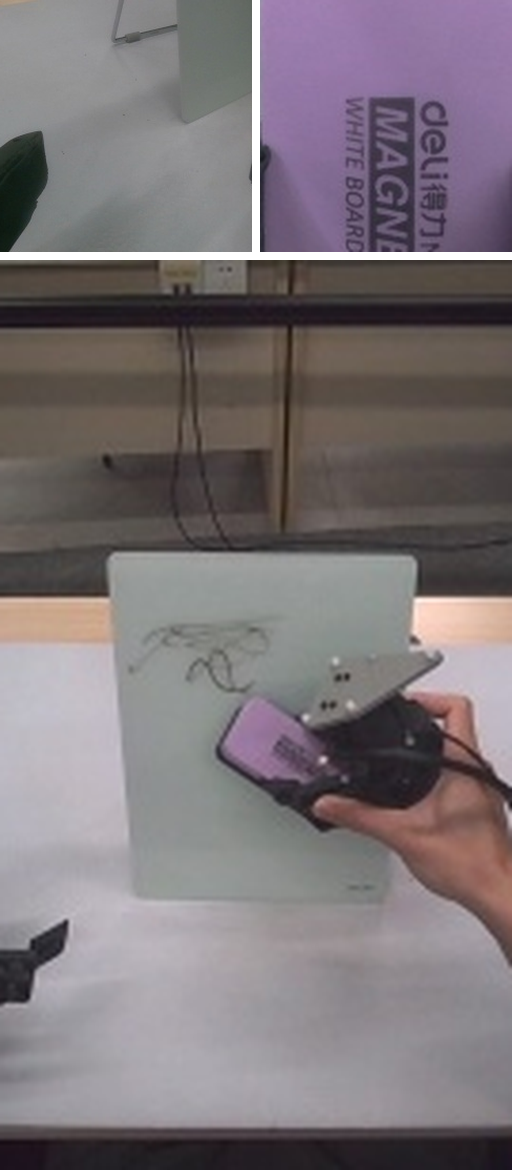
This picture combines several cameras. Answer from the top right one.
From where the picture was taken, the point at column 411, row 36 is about 9 cm away.
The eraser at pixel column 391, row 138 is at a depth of 9 cm.
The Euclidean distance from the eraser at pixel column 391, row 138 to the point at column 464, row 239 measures 2 cm.
